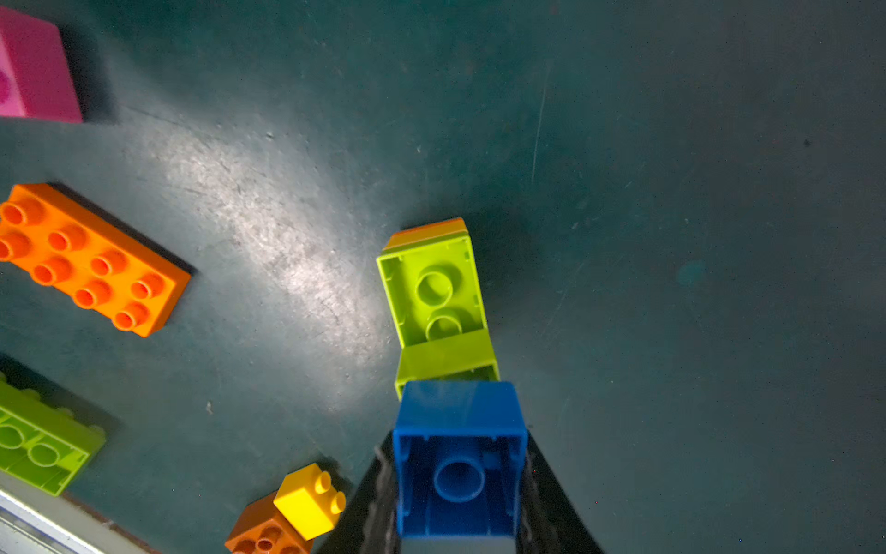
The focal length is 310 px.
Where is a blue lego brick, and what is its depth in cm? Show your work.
Location: (459, 430)
Edge pixels: (394, 459), (524, 459)
Apparent span = 524 - 394 = 130 px
Real span ≈ 3.2 cm
Distance from the camera = focal length · real span / apparent span = 310 · 3.2 / 130 = 7.6 cm
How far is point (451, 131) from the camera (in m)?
0.135
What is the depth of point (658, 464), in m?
0.193
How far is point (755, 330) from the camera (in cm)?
17.1
